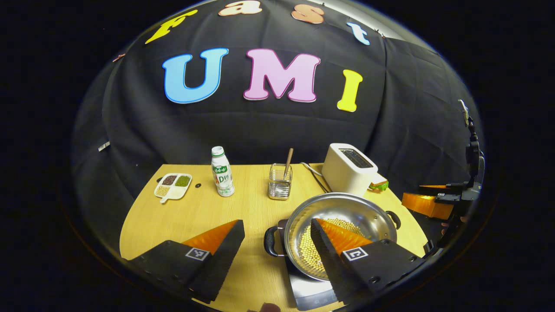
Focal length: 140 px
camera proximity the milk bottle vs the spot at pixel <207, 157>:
The milk bottle.
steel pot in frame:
True.
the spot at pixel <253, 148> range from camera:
29 inches.
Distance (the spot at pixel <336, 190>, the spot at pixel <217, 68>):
31 inches.
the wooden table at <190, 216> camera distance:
14 inches.
